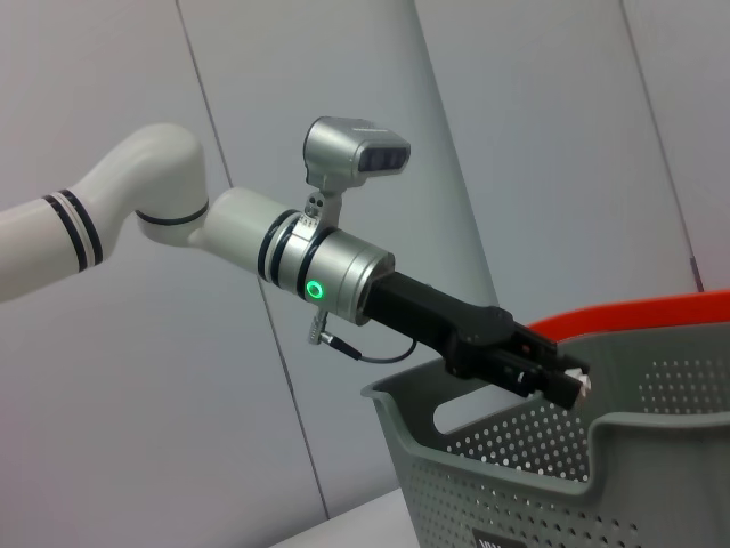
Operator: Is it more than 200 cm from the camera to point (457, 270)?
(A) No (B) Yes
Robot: (A) No
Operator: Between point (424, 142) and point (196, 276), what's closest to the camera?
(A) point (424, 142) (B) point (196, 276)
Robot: (B) point (196, 276)
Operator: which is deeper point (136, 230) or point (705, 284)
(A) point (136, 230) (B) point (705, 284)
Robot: (A) point (136, 230)
